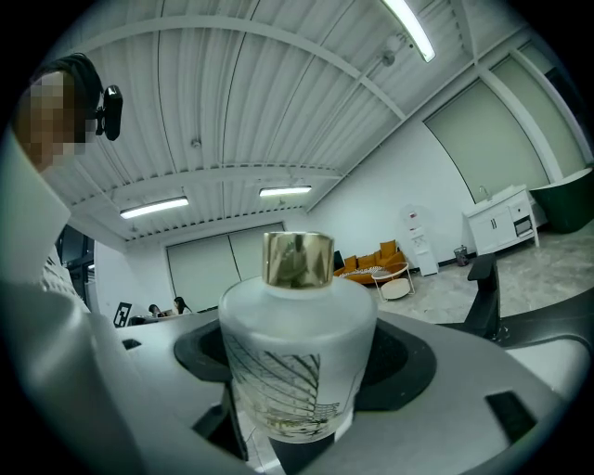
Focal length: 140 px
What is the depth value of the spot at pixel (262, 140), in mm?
1848
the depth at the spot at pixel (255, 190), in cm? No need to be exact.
308
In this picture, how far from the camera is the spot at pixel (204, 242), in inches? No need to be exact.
138
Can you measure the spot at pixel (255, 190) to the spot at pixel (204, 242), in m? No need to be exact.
2.11
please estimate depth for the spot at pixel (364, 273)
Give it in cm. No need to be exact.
305
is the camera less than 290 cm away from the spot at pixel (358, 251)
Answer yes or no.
No.
